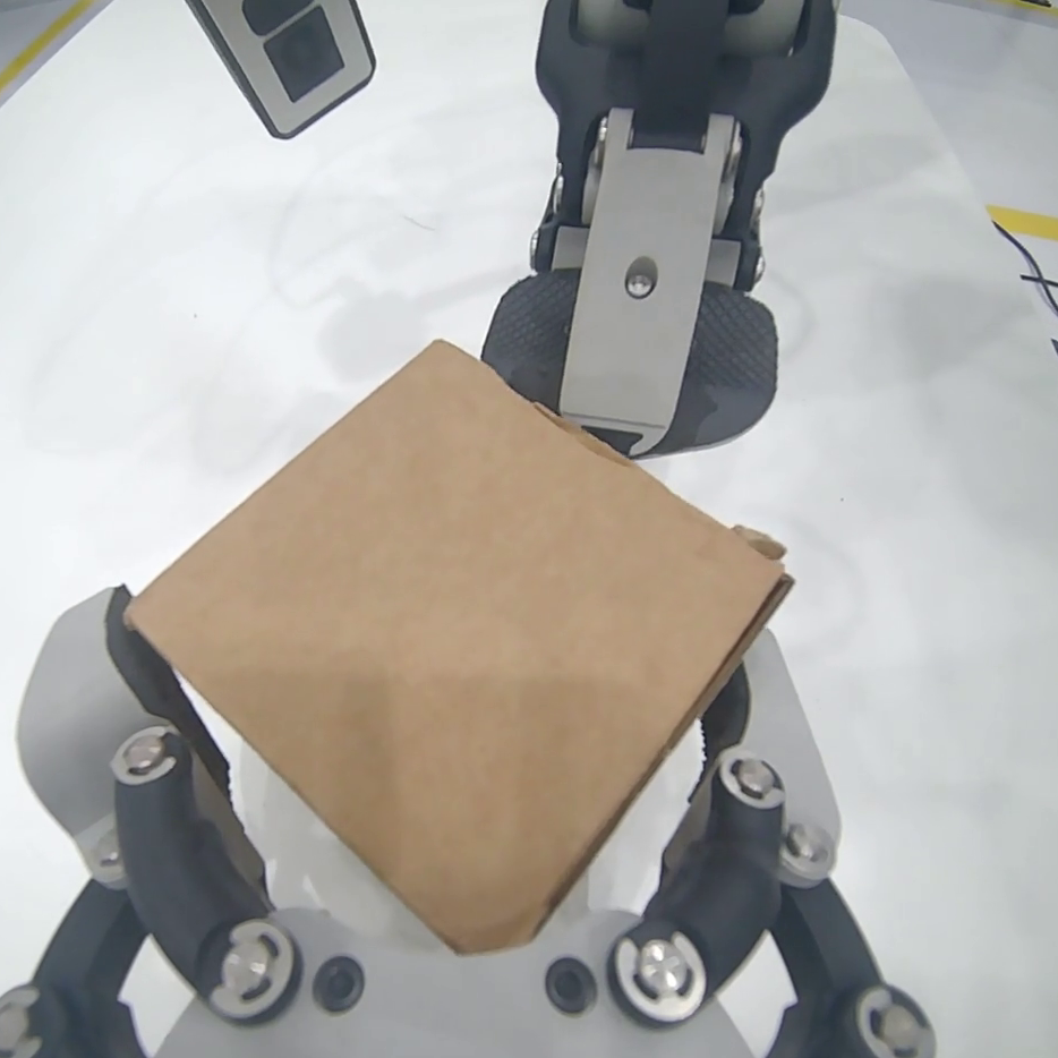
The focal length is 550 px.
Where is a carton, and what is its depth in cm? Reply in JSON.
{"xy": [462, 654], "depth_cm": 8.5}
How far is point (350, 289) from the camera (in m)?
0.235
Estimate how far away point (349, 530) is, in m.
0.094
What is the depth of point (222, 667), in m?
0.084
